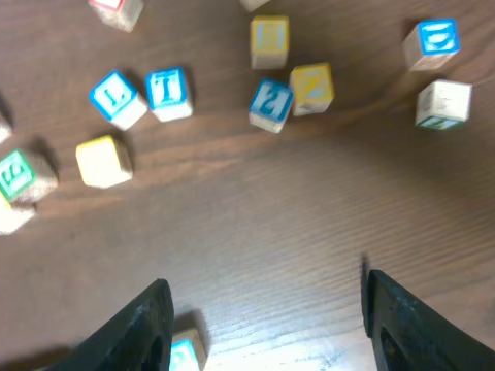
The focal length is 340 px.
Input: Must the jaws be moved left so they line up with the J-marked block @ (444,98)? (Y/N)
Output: N
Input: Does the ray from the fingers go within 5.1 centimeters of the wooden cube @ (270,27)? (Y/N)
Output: N
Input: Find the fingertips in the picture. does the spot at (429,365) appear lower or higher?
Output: lower
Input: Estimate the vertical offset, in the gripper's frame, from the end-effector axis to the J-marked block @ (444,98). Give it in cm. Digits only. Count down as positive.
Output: -2.2
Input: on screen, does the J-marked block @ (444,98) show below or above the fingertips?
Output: above
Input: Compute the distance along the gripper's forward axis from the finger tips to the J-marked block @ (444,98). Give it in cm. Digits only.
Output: 20.7
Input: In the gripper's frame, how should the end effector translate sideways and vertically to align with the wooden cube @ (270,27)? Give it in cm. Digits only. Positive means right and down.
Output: [0.6, -7.5]
